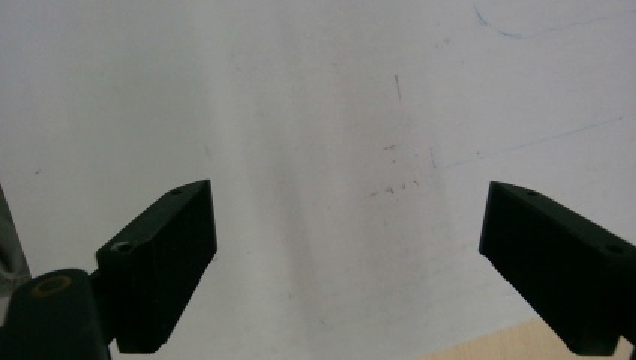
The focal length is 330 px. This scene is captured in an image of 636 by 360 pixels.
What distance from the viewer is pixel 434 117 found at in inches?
8.45

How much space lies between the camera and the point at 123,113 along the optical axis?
0.188 meters

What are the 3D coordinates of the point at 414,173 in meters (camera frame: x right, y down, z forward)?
(0.064, -0.004, 0.215)

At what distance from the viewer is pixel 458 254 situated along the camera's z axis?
22.3 centimetres

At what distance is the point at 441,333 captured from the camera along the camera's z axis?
0.736ft

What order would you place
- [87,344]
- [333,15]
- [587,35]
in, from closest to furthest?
[87,344]
[333,15]
[587,35]

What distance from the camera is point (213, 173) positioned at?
197 millimetres

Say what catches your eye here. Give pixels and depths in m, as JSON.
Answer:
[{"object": "white sheet", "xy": [300, 113], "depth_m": 0.202}]

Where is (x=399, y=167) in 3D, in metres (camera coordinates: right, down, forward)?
(0.054, -0.008, 0.213)

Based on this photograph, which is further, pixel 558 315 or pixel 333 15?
pixel 333 15

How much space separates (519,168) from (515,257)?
168mm

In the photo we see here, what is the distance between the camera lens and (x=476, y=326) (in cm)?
22.8

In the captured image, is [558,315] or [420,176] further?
[420,176]

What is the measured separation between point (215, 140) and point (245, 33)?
0.066 m

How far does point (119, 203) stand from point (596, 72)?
329 millimetres

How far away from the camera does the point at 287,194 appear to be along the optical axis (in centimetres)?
20.4

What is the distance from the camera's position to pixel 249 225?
0.663 feet

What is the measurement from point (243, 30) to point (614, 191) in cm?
28.3
